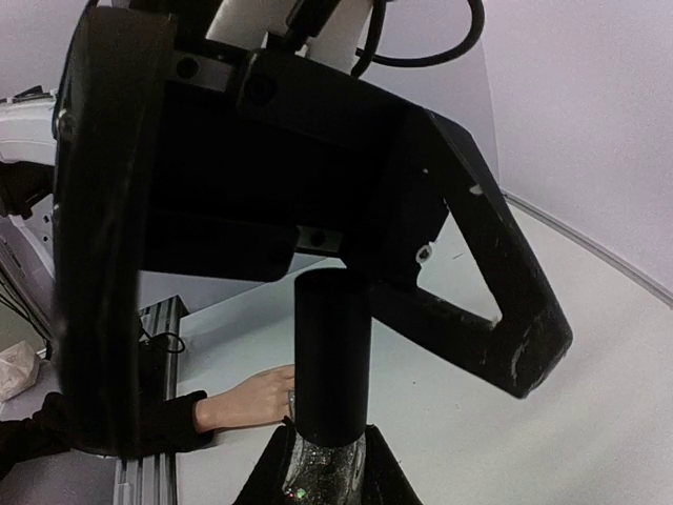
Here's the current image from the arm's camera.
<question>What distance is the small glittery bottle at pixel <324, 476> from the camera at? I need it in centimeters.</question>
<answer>7.0cm</answer>
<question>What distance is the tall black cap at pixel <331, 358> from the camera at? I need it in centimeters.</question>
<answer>7.6cm</answer>
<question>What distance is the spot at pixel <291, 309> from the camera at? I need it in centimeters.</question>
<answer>59.9cm</answer>
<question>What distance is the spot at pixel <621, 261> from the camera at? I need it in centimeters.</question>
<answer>46.4cm</answer>
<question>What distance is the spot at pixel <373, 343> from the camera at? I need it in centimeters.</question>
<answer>49.3cm</answer>
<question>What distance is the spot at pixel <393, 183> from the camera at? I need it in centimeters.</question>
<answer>10.9cm</answer>
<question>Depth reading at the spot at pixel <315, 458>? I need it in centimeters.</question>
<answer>7.3cm</answer>
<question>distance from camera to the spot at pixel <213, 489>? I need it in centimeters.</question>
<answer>35.3cm</answer>
